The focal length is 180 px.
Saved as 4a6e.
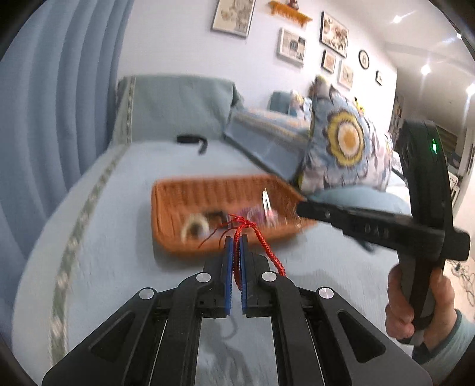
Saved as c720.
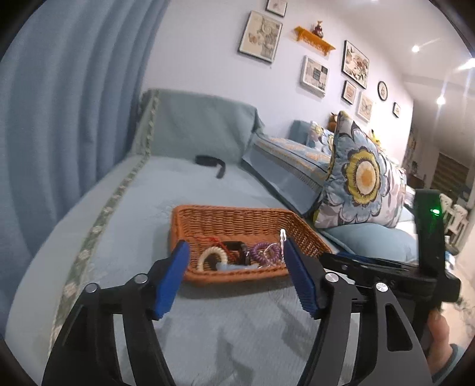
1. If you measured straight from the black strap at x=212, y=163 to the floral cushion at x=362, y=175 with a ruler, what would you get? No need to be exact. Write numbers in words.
eighty-one centimetres
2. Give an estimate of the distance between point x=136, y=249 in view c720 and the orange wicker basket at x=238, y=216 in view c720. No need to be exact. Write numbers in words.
twenty-three centimetres
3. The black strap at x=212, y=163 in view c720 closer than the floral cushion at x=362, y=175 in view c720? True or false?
false
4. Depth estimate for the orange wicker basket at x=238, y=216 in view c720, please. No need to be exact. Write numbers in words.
forty centimetres
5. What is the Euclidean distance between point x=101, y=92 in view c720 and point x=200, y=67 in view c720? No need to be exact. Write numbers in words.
eighty-four centimetres
